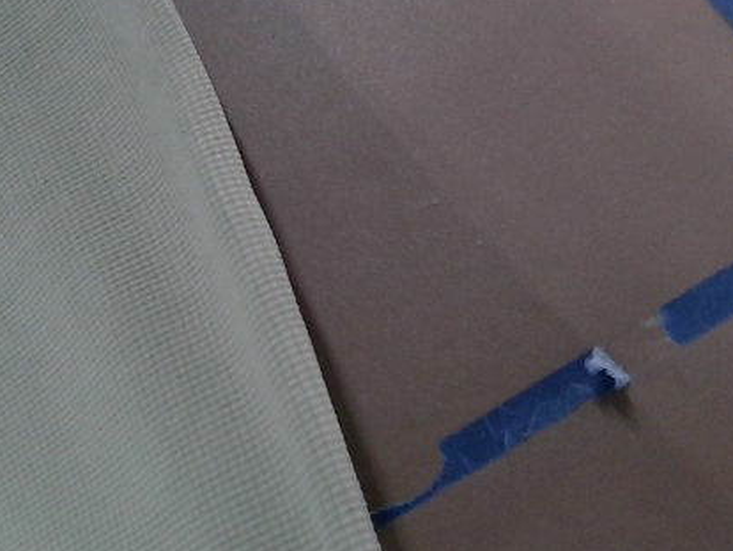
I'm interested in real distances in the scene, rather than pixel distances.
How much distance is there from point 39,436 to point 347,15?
0.14 metres

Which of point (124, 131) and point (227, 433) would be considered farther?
point (124, 131)

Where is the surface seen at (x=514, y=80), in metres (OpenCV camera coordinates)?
(0.037, -0.049, 0.207)

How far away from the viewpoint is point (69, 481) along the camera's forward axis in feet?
0.67

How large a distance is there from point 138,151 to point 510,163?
9.7 cm

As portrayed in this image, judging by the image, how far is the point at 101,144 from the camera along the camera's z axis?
21.7 cm

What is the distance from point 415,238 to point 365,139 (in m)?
0.03

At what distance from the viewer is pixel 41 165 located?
0.721ft

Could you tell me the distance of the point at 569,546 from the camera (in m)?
0.19

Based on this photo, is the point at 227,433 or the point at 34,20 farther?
the point at 34,20

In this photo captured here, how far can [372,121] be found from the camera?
21.2 cm

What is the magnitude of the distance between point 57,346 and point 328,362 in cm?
7.2

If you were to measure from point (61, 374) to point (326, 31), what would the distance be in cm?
11.5

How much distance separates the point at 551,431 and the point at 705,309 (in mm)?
44

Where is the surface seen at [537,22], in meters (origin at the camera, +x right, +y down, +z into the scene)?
(0.043, -0.064, 0.208)

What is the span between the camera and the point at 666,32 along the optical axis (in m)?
0.20

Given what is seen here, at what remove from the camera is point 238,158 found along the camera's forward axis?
0.677 feet

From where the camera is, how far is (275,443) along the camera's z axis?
19.0cm

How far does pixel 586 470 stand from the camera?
0.630 feet

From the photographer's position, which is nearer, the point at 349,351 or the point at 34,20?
the point at 349,351

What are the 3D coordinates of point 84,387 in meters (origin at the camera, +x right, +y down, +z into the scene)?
(-0.072, 0.029, 0.206)
